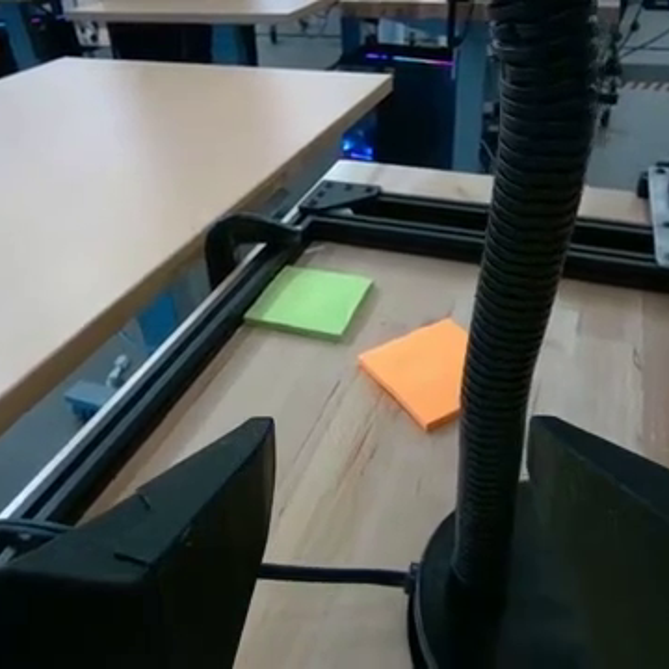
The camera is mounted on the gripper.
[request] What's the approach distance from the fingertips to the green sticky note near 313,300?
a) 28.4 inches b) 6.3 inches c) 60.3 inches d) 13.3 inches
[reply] d)
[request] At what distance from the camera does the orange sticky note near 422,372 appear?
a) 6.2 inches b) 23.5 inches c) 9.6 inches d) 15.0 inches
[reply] d)
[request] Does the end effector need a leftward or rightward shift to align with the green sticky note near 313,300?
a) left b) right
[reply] a)
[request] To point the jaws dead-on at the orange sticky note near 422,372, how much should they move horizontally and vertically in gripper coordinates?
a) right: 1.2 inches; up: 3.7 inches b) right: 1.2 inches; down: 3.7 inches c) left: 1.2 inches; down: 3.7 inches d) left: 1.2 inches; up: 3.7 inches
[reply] b)
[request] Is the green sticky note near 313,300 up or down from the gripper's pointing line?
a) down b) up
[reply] a)
